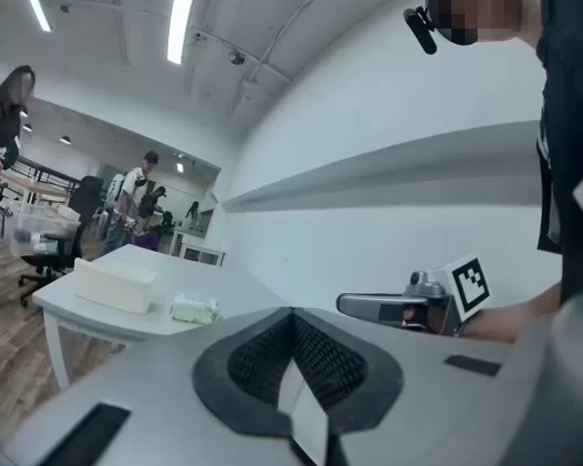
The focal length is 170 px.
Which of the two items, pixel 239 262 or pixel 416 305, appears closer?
pixel 416 305

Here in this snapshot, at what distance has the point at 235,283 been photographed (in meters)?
1.09

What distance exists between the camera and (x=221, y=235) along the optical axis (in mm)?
2789

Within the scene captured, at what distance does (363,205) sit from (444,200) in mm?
352

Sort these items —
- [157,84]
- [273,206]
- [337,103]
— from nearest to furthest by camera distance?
[337,103]
[273,206]
[157,84]

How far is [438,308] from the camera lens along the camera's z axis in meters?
0.15

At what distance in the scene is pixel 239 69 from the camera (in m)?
1.82

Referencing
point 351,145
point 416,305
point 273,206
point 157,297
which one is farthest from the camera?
point 273,206

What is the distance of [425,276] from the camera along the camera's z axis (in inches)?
8.00

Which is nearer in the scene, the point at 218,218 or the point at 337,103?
the point at 337,103

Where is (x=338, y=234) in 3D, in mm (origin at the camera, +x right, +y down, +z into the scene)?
(237, 7, 855)

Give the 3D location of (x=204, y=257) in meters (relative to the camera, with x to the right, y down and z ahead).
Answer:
(-1.580, 0.454, 2.937)

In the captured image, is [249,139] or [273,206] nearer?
[273,206]

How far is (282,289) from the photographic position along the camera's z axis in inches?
42.99

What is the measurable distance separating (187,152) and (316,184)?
280.8 cm

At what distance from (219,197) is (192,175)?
333.0cm

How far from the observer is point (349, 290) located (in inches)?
28.25

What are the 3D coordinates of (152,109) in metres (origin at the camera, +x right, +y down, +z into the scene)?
(-2.521, -2.208, 2.152)

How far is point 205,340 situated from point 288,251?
3.572ft

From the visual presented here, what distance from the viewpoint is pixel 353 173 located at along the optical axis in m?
0.81

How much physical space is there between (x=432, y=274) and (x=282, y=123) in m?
1.77

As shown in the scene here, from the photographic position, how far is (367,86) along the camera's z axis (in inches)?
26.87

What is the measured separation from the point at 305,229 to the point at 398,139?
710mm
